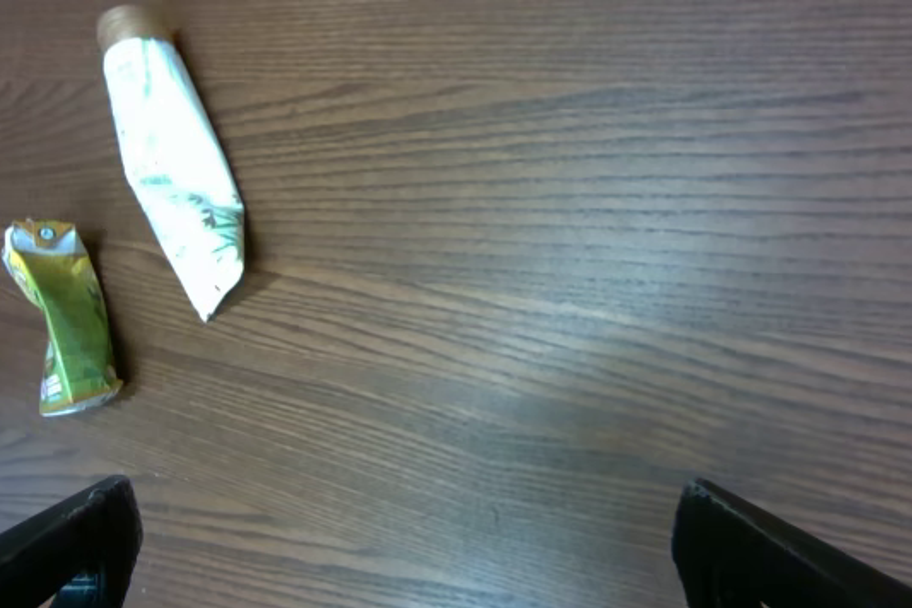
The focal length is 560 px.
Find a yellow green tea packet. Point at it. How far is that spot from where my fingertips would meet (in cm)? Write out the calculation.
Where the fingertips would meet: at (401, 508), depth ≈ 9.5 cm
Yellow green tea packet: at (45, 257), depth ≈ 37.7 cm
Forward = object depth − fingertip depth = 37.7 − 9.5 = 28.2 cm
Right of the fingertips ≈ -24.5 cm
Down from the fingertips ≈ -6.8 cm
Total distance = √(forward² + right² + down²) = √(28.2² + (-24.5)² + (-6.8)²) = 38.0 cm
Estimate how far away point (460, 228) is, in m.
0.325
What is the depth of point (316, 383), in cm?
35.3
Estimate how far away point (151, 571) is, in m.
0.393
